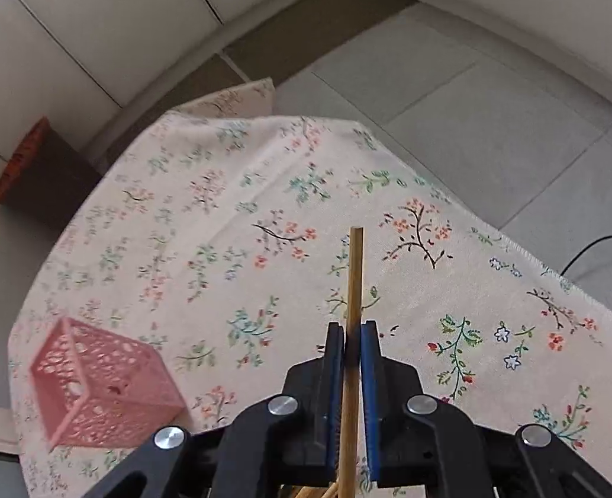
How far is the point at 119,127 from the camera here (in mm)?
1043

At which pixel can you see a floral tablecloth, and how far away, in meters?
(252,208), 0.312 meters

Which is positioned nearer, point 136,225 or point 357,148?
point 357,148

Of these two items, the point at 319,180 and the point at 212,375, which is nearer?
the point at 212,375

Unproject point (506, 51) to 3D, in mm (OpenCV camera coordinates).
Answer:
(406, -416, 594)

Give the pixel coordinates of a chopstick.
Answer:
(355,281)

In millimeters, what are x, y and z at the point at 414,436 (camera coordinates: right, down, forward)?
(23, 42, 72)

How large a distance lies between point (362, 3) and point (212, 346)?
100.0 centimetres

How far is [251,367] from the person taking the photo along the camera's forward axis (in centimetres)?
25.0

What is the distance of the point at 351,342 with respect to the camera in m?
0.12

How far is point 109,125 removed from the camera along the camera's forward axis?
3.335 feet

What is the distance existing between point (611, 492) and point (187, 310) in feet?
0.99

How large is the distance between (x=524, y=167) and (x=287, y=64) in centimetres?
63.7

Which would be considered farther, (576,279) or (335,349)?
(576,279)

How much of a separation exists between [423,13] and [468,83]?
31.1cm

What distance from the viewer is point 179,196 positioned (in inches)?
14.41

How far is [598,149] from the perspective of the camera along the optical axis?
438mm

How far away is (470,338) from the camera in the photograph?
196 millimetres

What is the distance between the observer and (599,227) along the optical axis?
0.40 meters
